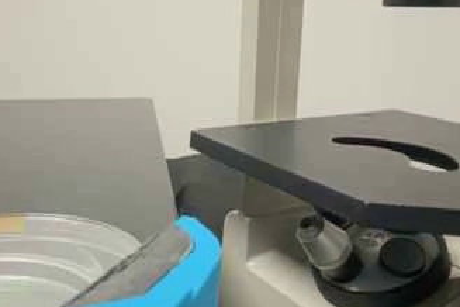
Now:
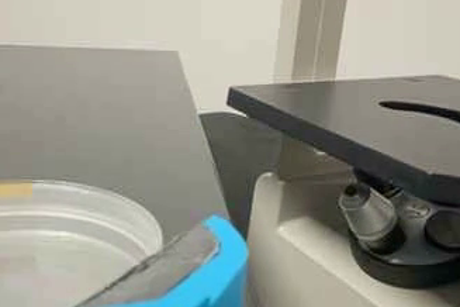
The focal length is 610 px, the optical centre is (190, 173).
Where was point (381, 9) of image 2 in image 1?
[350, 48]
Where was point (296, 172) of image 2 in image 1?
[260, 209]
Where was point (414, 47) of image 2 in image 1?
[384, 83]
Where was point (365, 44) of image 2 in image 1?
[336, 82]
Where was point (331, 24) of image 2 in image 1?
[287, 67]
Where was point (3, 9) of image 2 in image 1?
out of view
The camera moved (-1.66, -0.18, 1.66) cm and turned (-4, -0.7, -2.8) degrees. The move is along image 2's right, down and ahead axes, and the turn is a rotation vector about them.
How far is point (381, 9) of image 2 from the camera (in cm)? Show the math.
Same point in image 1: (350, 48)
Lens distortion: small
Corrected for the turn = (350, 48) rotated by (4, 0.7, 2.8) degrees = (368, 11)
Shift in x = 368 - 381 = -13 px
Pixels from centre = 368 - 190 = 178 px
Depth = (focal length * move right - pixels from centre * move ahead) / shift = (610 * (-1.66) - 178 * 1.66) / (-13) = (-1012.6 - 295.48) / (-13) = -1308.08 / (-13) = 100.6 cm
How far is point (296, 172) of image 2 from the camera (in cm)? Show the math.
Same point in image 1: (260, 209)
Lens distortion: small
Corrected for the turn = (260, 209) rotated by (4, 0.7, 2.8) degrees = (267, 170)
Shift in x = 267 - 296 = -29 px
Pixels from centre = 267 - 190 = 77 px
Depth = (focal length * move right - pixels from centre * move ahead) / shift = (610 * (-1.66) - 77 * 1.66) / (-29) = (-1012.6 - 127.82) / (-29) = -1140.42 / (-29) = 39.3 cm
